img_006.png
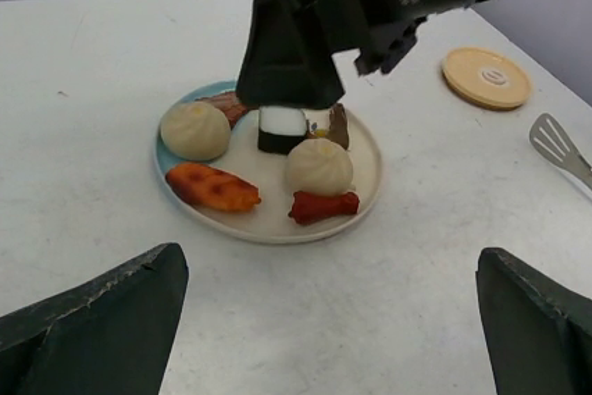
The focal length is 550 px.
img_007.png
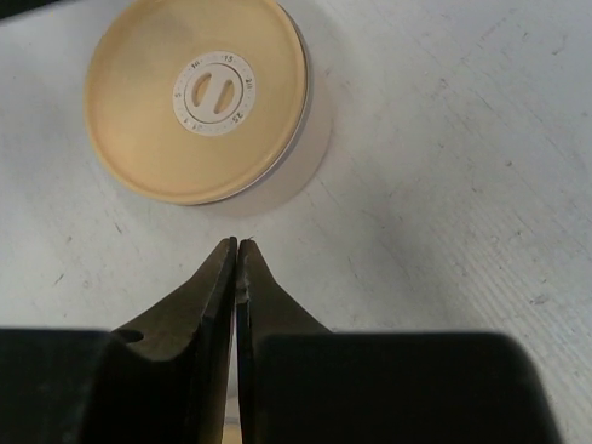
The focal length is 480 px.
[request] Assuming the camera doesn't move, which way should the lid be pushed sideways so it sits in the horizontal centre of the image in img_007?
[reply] Right.
